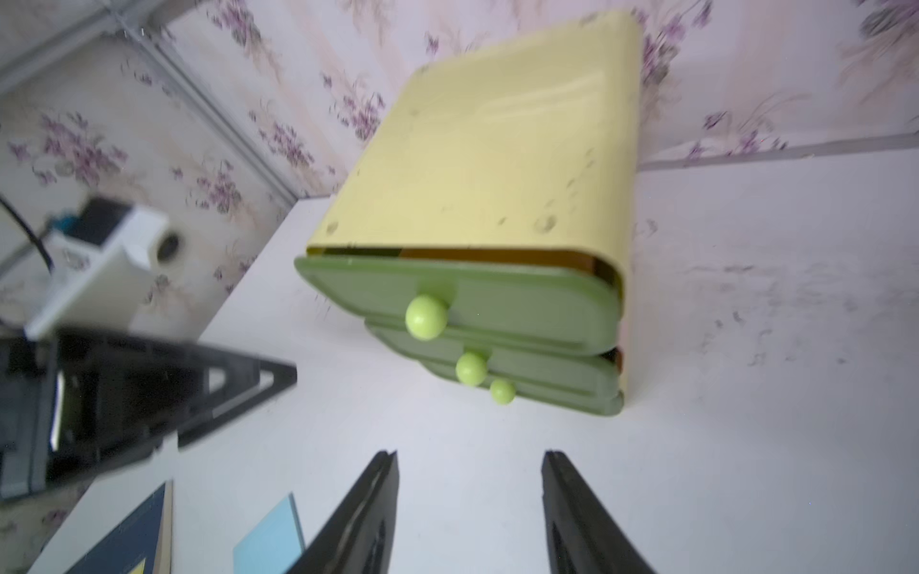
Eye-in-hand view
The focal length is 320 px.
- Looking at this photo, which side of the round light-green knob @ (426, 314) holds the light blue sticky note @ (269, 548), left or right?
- left
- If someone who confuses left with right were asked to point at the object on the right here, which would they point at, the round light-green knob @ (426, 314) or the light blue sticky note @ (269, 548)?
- the light blue sticky note
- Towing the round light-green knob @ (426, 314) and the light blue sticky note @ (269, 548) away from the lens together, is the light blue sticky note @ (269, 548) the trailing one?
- no
